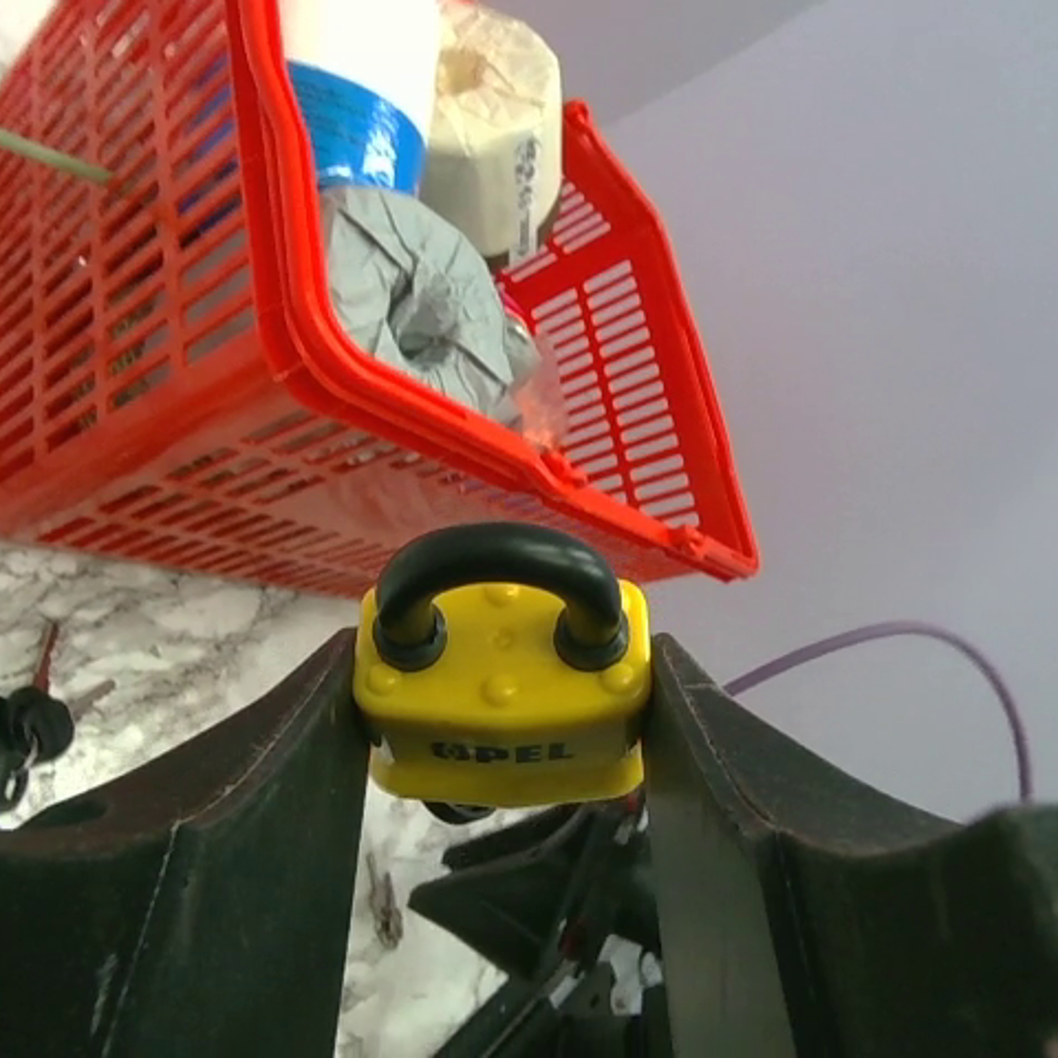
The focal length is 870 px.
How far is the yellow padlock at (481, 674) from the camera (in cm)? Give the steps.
Physical size ≈ 4.3 cm
Edges: (353, 674), (651, 674)
Size in pixels = 651 − 353 = 298 px
Depth = focal length × physical size ÷ size in pixels = 870 × 4.3 ÷ 298 = 12.6 cm
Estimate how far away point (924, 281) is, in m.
0.77
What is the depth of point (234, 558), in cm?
45.4
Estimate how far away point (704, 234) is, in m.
0.86
